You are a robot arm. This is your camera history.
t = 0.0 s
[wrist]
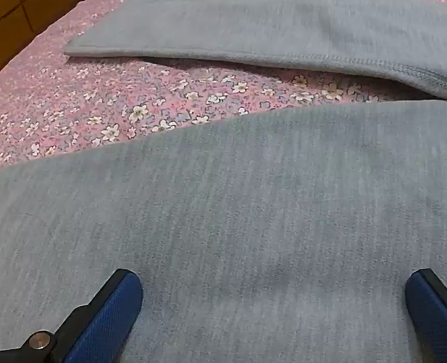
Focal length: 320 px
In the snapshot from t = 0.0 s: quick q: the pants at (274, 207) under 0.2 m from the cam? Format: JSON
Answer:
{"estimate": true}
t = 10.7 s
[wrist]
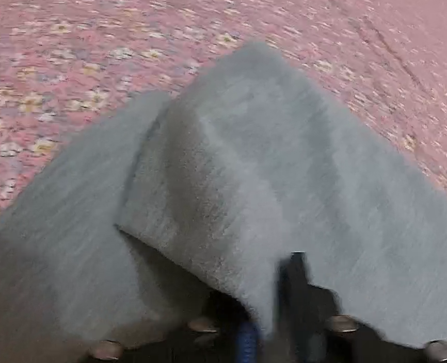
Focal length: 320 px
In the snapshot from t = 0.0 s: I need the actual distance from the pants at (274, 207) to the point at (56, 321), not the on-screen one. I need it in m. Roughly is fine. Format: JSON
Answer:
{"estimate_m": 0.09}
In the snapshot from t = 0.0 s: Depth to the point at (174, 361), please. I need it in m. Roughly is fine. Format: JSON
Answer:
{"estimate_m": 0.08}
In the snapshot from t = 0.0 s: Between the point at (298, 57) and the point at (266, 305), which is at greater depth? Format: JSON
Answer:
{"estimate": "point at (298, 57)"}
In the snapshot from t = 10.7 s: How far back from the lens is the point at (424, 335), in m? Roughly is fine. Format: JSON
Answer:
{"estimate_m": 0.12}
